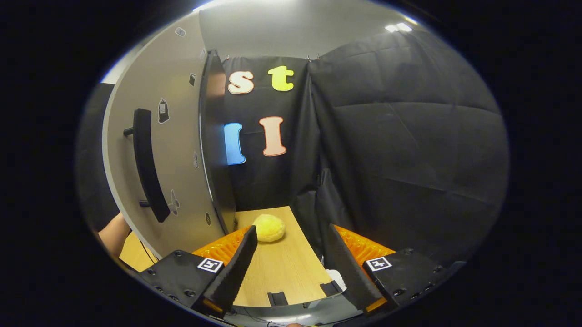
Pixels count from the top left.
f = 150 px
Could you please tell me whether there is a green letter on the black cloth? Yes, there is.
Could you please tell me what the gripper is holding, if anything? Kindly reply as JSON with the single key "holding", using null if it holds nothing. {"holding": null}
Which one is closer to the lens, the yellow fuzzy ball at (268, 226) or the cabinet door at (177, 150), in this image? cabinet door
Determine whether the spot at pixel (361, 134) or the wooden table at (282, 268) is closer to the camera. wooden table at (282, 268)
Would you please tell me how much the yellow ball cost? I'm sorry, but I can't tell the ball's price from a photo.
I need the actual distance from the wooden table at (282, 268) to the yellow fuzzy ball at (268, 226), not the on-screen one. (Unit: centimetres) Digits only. 19.4
